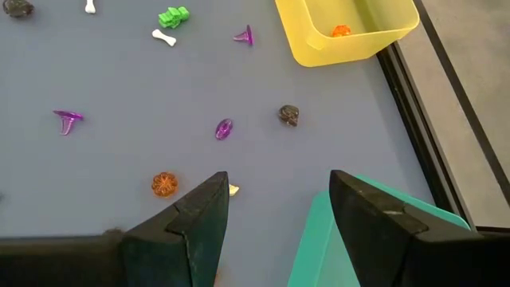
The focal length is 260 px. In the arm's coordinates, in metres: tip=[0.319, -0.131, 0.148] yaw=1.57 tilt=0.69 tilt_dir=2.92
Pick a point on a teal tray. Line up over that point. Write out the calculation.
Teal tray: at (319, 240)
Spot straight below the gripper: (236, 210)
Gap right in the picture ≈ 0.064 m
Gap up in the picture ≈ -0.027 m
Picture right, in the arm's axes = (cos(yaw), sin(yaw)) = (cos(1.57), sin(1.57)) = (0.001, 1.000)
Picture up, in the arm's axes = (-sin(yaw), cos(yaw)) = (-1.000, 0.001)
Move = gap right * picture right + gap up * picture up = 0.064 * (0.001, 1.000) + (-0.027) * (-1.000, 0.001) = (0.027, 0.064) m
Goal = tip + move = (0.319, -0.131) + (0.027, 0.064) = (0.346, -0.067) m
Length of the move = sqrt(0.027^2 + 0.064^2) = 0.069 m
Lined up before the move (within 0.02 m)? 0.069 >= 0.02, so no
